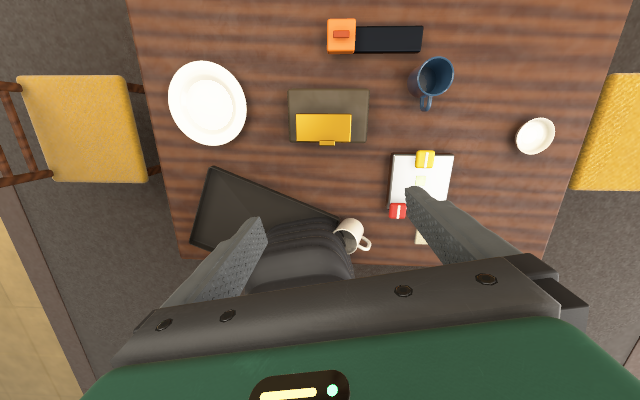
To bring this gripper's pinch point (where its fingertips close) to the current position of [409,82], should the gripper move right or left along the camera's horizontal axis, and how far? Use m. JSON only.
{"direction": "right", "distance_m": 0.230}

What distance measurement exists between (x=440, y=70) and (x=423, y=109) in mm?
103

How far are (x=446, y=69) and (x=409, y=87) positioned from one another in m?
0.093

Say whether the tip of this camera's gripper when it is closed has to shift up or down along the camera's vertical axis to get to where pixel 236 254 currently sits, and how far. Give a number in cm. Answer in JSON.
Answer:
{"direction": "down", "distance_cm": 1.9}

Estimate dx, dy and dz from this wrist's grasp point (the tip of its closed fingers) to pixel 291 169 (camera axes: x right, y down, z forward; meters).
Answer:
(-0.100, -0.110, 0.580)

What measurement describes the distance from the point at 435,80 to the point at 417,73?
11.4cm

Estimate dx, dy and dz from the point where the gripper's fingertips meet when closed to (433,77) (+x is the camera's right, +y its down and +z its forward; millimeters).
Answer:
(300, -347, 471)

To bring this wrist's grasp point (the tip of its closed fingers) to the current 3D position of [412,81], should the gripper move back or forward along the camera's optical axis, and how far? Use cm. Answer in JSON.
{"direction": "forward", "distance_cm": 43.3}

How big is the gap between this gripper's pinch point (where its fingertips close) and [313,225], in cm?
57.3

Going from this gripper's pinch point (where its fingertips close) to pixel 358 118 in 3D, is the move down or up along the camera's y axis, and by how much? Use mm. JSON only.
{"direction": "up", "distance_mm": 226}

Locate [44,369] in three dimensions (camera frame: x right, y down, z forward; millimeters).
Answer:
(-2602, 1601, 2270)

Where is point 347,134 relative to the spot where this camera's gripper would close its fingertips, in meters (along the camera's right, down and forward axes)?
(0.060, -0.178, 0.419)

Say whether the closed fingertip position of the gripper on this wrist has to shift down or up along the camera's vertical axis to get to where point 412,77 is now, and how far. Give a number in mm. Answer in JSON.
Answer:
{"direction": "up", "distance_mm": 328}

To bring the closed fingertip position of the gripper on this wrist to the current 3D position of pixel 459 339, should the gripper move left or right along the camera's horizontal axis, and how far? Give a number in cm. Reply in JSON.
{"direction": "right", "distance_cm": 1.8}

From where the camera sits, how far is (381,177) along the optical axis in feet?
2.492

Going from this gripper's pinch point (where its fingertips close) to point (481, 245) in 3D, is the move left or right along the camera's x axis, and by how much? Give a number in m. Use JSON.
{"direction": "right", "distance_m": 0.051}

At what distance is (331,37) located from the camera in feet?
1.942

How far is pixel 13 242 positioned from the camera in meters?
1.787

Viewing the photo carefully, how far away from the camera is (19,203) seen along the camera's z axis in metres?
1.678

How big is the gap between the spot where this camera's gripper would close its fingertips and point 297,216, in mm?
635
